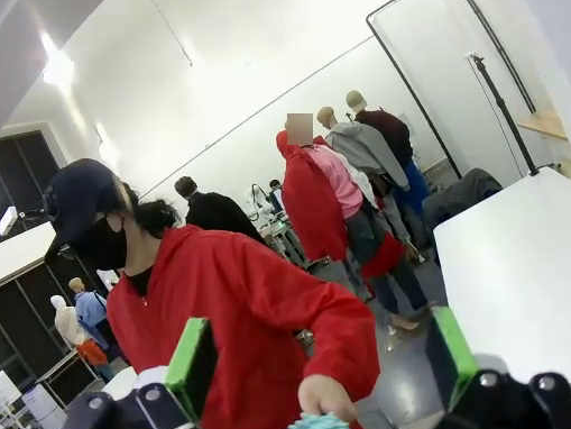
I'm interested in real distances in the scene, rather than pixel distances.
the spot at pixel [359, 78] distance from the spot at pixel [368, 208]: 10.1 feet.
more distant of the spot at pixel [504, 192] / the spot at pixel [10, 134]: The spot at pixel [10, 134].
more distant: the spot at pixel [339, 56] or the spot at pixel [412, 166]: The spot at pixel [339, 56].
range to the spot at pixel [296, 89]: 16.8 feet.
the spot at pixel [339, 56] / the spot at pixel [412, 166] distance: 7.6 feet.
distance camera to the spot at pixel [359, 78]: 16.3 feet.
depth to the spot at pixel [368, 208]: 8.1 feet.
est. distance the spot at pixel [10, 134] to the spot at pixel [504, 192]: 25.1 feet.
